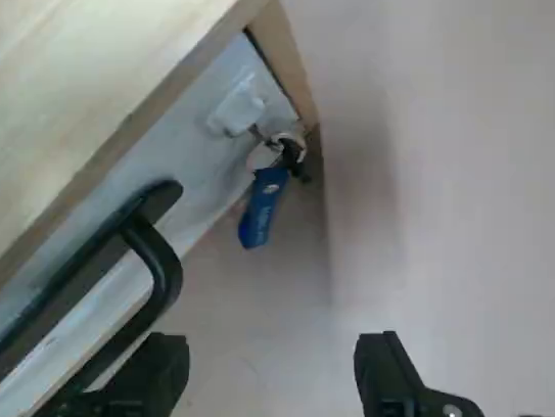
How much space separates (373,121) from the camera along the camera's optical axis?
0.942 ft

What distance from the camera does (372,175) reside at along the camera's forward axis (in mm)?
289

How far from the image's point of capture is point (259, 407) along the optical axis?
1.016ft

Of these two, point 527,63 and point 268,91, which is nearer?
point 268,91

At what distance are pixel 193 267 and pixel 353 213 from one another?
132 mm

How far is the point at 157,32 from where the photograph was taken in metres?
0.095

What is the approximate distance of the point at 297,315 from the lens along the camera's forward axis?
0.302m

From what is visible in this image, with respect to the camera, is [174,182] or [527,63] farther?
[527,63]

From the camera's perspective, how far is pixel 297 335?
30.3 cm

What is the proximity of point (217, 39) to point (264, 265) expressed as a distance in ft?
0.735

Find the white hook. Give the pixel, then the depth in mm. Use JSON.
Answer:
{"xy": [237, 114], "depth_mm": 138}

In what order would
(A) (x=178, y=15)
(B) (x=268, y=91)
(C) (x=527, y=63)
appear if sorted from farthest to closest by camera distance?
1. (C) (x=527, y=63)
2. (B) (x=268, y=91)
3. (A) (x=178, y=15)

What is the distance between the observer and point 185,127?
125mm

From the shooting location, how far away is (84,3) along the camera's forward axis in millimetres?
98

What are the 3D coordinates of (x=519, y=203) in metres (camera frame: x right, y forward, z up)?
(0.173, 0.272, 0.003)

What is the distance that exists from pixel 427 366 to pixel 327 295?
3.60 inches

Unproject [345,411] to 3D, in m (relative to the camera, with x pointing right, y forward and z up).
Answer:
(0.053, 0.298, -0.157)

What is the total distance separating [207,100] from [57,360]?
0.223m
